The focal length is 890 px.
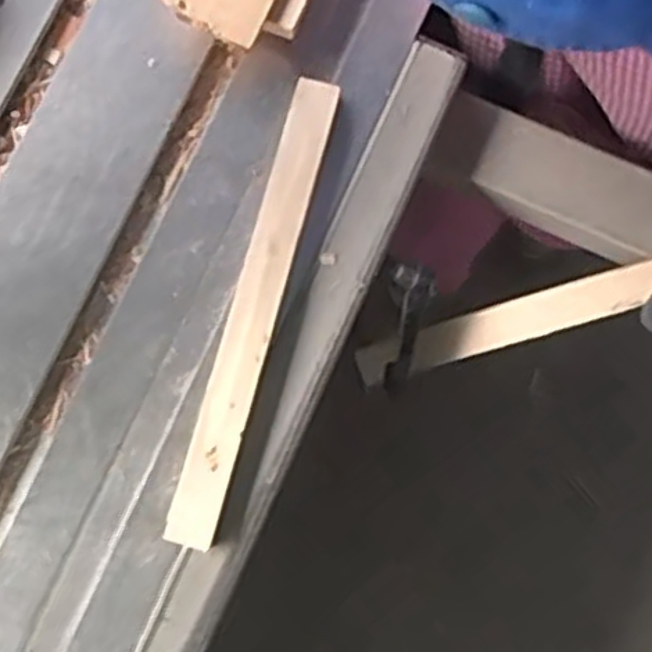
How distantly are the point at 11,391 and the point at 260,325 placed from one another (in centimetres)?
15.9

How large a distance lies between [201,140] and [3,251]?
14.7 centimetres

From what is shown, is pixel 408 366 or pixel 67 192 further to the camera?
pixel 408 366

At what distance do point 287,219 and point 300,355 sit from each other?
0.286ft

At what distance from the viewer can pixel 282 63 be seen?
58.8 centimetres

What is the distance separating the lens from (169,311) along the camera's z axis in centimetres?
56.0

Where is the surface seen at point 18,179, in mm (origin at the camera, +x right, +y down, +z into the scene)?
(-200, -95, 560)

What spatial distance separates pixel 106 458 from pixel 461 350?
0.252 m

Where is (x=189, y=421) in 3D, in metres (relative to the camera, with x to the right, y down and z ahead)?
(-0.085, 0.059, 0.552)

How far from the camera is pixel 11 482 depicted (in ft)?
1.816

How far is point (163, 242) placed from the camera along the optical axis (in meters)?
0.562

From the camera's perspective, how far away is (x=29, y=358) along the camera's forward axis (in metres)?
0.543

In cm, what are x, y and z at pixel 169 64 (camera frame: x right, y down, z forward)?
(-10.4, -17.5, 57.7)

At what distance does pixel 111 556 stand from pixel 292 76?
0.328 metres

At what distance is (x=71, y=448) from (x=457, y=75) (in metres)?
0.342

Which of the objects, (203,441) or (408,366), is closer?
(203,441)

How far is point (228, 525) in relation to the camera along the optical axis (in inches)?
21.50

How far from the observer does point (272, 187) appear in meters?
0.568

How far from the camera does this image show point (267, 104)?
58.2cm

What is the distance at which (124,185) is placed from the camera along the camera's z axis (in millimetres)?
566
